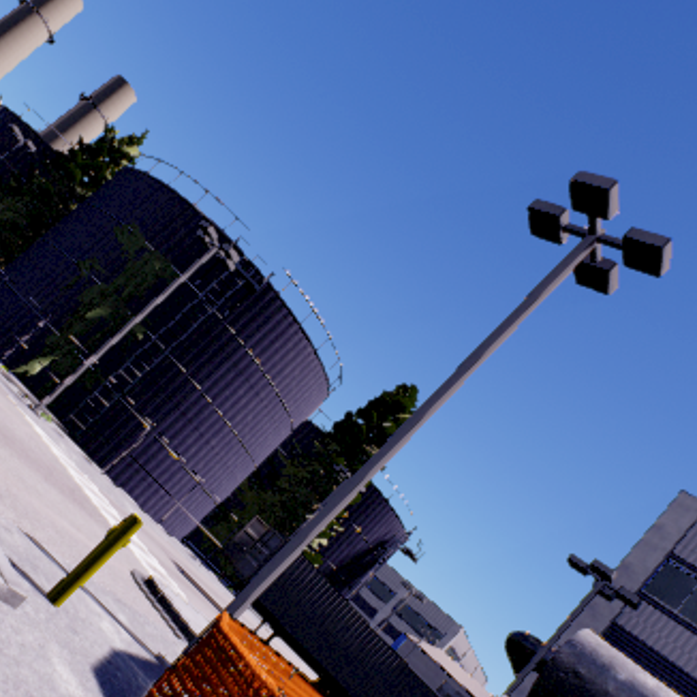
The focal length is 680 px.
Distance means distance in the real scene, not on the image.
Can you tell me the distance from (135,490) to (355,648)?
12.9 metres

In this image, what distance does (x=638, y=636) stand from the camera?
24517 millimetres

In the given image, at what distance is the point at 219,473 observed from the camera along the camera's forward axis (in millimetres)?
35503

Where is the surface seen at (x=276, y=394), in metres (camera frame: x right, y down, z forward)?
(-4.04, 2.50, 36.01)

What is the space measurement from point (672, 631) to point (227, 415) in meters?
20.5

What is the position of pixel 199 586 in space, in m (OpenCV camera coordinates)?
(-6.06, 9.56, 26.22)

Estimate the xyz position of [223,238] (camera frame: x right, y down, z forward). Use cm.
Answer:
(-643, -539, 3370)

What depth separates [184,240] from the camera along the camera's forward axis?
33302 millimetres

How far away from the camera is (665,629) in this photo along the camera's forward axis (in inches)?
963

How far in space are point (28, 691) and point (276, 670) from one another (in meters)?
6.55

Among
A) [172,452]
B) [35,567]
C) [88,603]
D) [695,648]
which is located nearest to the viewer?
[35,567]

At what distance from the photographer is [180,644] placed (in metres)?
11.8

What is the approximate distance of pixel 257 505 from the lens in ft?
142

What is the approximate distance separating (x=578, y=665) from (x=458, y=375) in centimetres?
538

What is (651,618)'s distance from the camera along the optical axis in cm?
2477

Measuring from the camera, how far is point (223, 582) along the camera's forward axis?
40731 millimetres

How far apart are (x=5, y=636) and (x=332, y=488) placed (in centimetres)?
4055

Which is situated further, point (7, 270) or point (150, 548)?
point (7, 270)

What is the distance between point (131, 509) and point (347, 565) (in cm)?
2560

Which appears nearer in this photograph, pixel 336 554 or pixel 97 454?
pixel 97 454

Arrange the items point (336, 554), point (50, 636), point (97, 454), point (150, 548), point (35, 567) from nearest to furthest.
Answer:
point (50, 636), point (35, 567), point (150, 548), point (97, 454), point (336, 554)

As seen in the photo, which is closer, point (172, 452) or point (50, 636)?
point (50, 636)

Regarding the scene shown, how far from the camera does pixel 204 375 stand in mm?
32903
